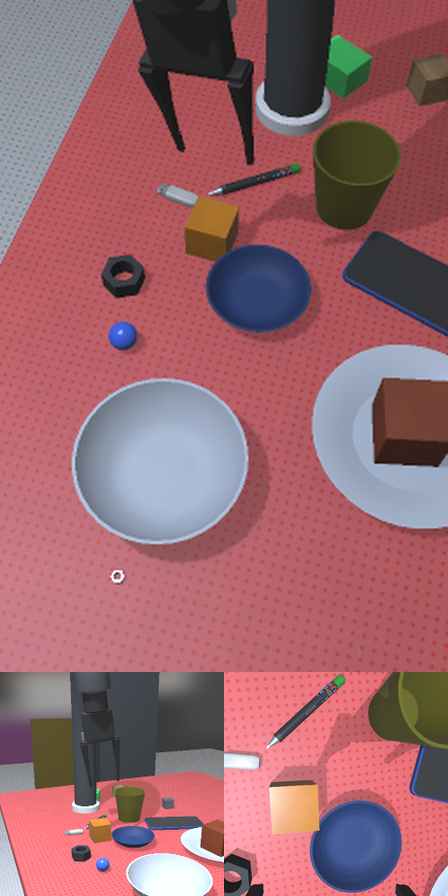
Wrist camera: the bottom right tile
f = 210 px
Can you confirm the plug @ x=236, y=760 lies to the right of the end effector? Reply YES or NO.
NO.
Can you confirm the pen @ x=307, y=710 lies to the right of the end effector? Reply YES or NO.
NO.
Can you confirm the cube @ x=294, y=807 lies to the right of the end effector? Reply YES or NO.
NO.
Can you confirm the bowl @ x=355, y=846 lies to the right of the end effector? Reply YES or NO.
YES.
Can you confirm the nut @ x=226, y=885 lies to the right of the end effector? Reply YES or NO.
NO.
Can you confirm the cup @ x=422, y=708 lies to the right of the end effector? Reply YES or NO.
YES.
